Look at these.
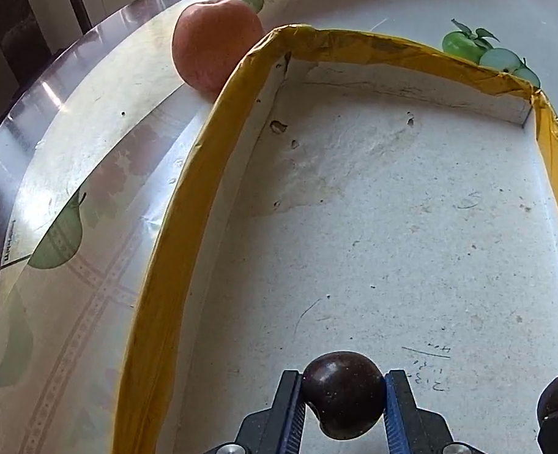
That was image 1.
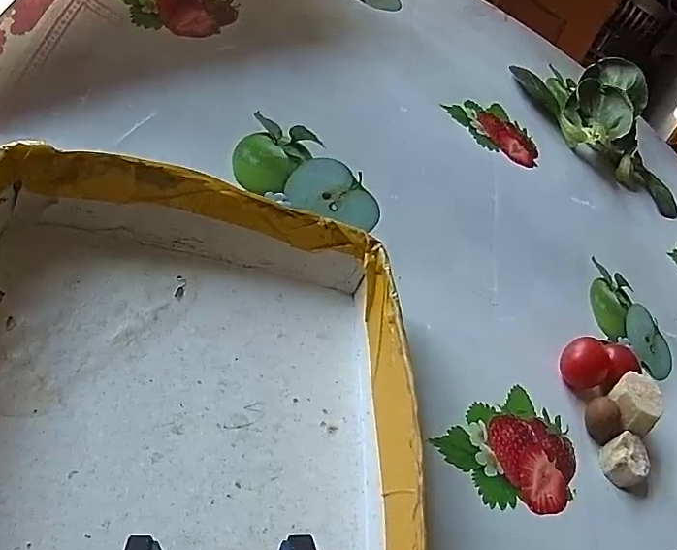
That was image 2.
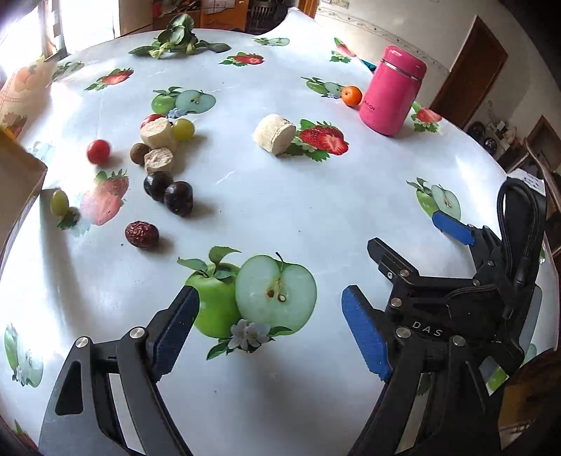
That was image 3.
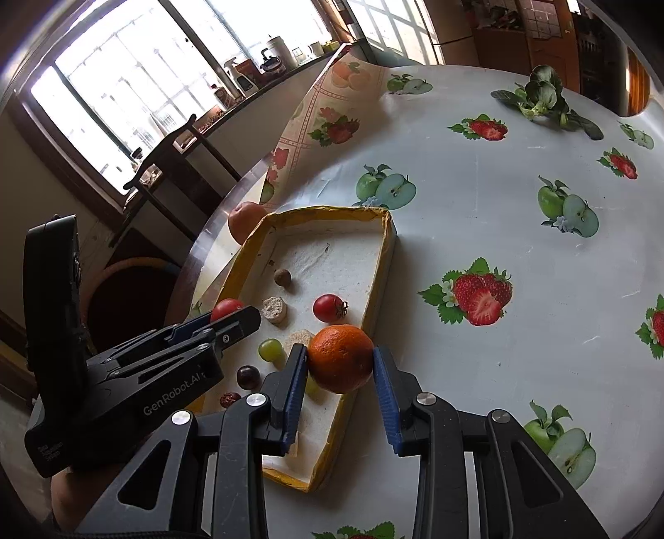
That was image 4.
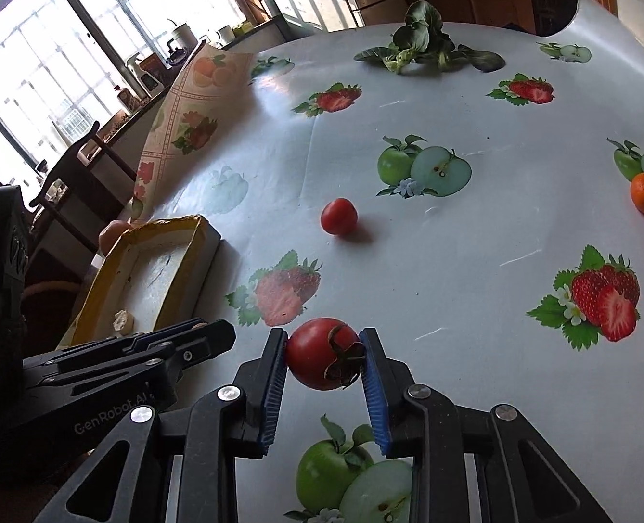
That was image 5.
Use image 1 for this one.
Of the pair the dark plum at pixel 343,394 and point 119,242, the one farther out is point 119,242.
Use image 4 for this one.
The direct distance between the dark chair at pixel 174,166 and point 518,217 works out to 124.0 cm.
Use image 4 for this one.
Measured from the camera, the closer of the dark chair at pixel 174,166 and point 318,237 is point 318,237.
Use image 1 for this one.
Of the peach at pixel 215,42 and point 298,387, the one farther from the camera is the peach at pixel 215,42.
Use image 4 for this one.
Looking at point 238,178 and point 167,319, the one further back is point 238,178.
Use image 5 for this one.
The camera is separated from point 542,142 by 21.2 cm.
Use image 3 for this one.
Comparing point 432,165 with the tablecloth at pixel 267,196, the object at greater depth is point 432,165.
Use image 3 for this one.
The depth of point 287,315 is 13.6 cm.
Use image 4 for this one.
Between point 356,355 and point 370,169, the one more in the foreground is point 356,355.
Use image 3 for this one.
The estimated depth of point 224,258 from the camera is 15.3 cm.
